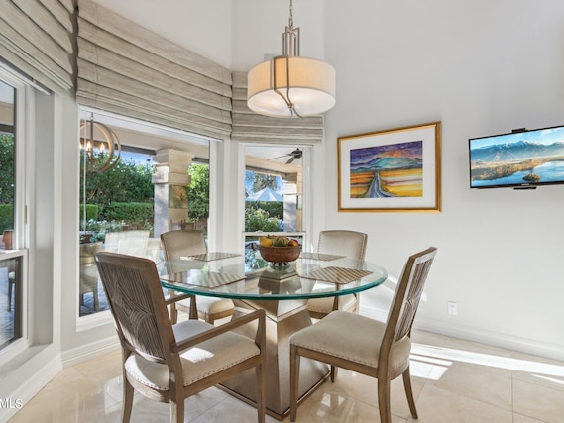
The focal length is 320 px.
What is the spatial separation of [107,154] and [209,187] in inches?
45.4

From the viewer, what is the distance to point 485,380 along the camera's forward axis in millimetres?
2285

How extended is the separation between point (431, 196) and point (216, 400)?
2.52m

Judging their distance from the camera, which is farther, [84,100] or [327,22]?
[327,22]

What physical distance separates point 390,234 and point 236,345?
2.27 metres

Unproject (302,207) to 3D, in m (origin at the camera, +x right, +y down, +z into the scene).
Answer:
(0.24, -0.05, 3.83)

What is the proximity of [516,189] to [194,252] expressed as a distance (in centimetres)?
271

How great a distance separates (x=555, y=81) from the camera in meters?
2.59

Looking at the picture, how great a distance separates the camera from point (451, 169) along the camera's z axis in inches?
119

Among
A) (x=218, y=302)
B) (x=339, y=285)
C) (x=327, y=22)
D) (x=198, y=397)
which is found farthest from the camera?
(x=327, y=22)

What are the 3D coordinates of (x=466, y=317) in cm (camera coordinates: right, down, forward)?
(165, 95, 298)

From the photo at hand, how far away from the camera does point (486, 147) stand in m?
2.71

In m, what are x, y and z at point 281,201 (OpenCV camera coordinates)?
(-0.02, -0.12, 3.81)

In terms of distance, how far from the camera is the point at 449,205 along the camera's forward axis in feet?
9.97

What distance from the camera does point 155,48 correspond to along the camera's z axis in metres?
2.78

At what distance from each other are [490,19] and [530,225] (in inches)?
70.2

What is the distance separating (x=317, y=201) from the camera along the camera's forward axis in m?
3.76

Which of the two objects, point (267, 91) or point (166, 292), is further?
point (166, 292)

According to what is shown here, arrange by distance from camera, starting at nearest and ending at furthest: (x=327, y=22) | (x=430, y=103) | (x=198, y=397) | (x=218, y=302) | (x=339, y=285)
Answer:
1. (x=339, y=285)
2. (x=198, y=397)
3. (x=218, y=302)
4. (x=430, y=103)
5. (x=327, y=22)

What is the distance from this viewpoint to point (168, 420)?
1779 millimetres

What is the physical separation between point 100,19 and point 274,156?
2.08m

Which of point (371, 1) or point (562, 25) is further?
point (371, 1)

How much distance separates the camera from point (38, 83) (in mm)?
2090
